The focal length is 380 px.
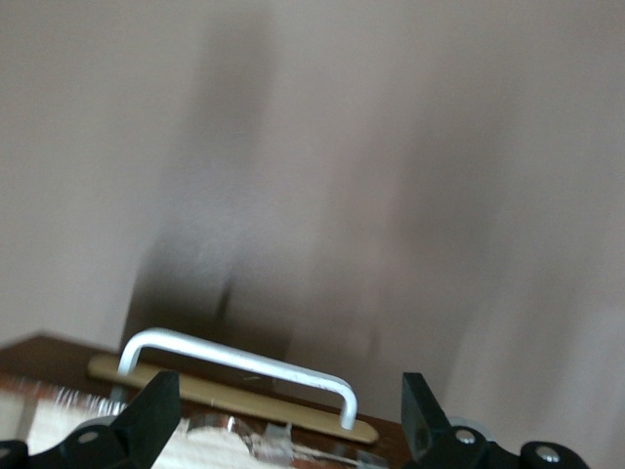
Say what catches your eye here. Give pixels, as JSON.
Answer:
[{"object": "handle", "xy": [244, 366]}]

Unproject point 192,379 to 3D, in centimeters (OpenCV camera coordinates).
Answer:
(-8.5, 9.7, 26.0)

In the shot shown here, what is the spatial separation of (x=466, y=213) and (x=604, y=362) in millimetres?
236

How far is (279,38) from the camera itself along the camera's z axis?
0.392 m

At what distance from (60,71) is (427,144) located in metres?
0.390

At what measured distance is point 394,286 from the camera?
41.3 cm

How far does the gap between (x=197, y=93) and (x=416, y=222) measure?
26.8 cm

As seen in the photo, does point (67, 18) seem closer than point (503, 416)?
Yes

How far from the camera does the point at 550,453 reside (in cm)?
9.4

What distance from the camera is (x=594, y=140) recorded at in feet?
1.351

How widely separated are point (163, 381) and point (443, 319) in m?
0.343

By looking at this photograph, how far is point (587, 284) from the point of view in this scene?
421 millimetres

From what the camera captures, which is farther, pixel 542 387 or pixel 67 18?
pixel 542 387

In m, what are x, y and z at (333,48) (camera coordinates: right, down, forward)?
(0.019, -0.199, 0.395)

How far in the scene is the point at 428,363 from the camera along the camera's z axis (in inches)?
16.50

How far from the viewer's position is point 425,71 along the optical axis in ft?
1.313

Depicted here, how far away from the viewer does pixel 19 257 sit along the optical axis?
1.297 feet
